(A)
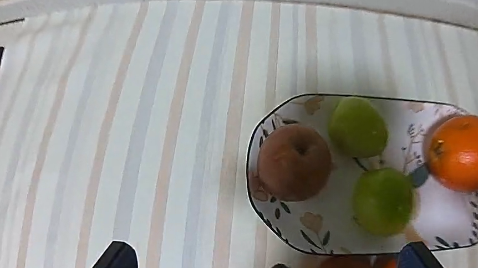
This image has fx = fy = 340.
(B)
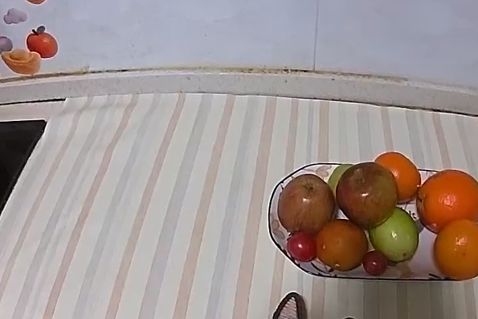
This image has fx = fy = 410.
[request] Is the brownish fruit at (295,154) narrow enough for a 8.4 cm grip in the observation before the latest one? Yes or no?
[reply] Yes.
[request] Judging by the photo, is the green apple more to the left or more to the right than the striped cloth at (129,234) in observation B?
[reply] Right.
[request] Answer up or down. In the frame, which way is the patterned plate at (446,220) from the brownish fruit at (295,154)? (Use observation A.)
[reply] Down.
